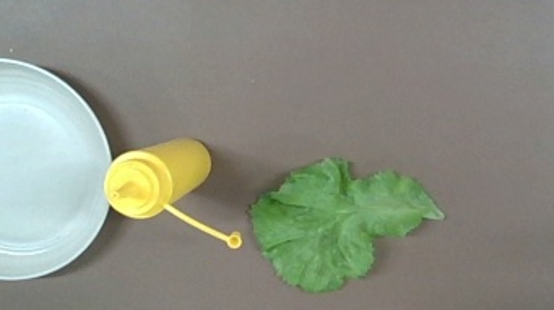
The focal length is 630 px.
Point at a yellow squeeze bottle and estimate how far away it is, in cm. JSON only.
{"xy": [156, 179], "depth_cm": 42.3}
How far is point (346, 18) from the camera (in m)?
0.55
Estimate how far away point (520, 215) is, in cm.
57.2
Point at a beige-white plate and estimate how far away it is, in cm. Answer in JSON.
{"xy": [0, 169], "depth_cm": 57.1}
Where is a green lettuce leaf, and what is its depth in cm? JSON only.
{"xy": [335, 224], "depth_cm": 56.3}
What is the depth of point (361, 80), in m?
0.56
